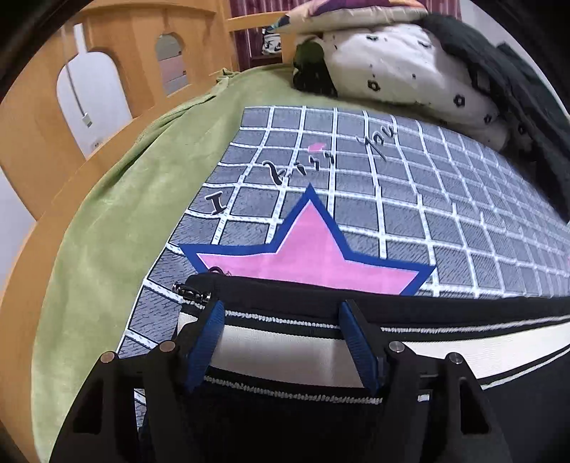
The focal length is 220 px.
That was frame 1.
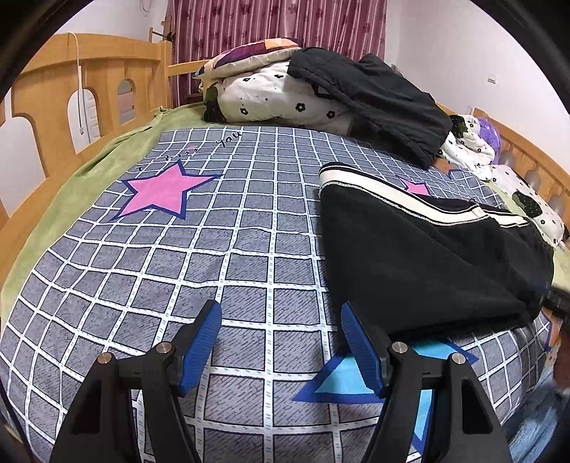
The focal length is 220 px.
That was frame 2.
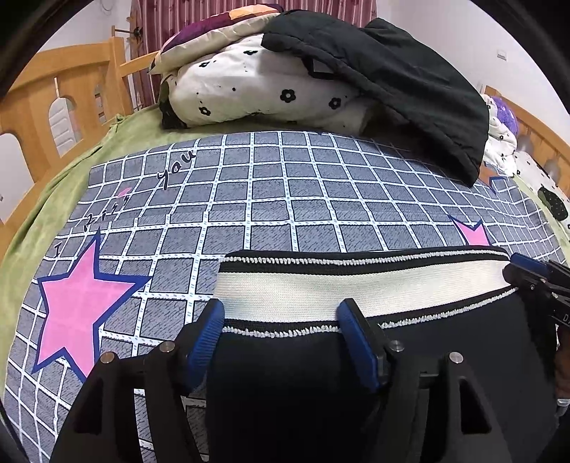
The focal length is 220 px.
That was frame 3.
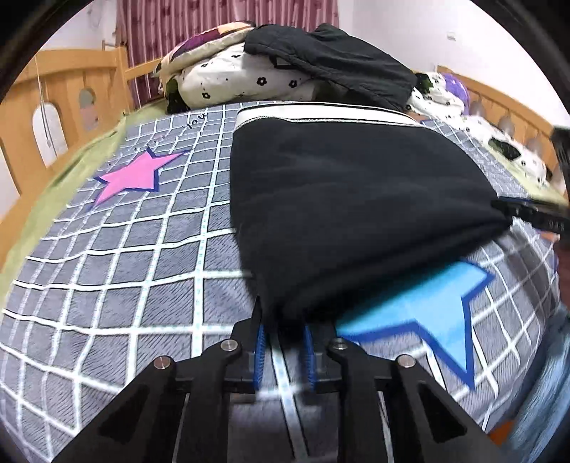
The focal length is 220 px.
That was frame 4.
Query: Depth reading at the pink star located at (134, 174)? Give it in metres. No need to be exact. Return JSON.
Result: {"result_m": 0.25}
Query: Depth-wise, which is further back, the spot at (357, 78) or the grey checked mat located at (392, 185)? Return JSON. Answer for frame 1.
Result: {"result": "spot at (357, 78)"}
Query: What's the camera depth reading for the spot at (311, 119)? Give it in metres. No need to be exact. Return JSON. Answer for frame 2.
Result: {"result_m": 0.54}
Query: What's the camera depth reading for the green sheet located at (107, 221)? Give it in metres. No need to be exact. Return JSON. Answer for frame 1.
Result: {"result_m": 0.19}
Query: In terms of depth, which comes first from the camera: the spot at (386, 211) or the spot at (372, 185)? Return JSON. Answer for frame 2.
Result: {"result": "spot at (386, 211)"}
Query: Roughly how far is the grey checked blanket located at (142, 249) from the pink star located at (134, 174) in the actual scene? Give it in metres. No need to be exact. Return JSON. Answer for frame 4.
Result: {"result_m": 0.18}
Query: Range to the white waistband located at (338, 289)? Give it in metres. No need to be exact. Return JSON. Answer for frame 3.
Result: {"result_m": 0.13}
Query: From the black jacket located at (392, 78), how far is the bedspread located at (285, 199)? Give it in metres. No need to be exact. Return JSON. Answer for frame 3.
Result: {"result_m": 0.28}
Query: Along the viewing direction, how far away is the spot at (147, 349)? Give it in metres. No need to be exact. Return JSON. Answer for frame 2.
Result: {"result_m": 0.13}
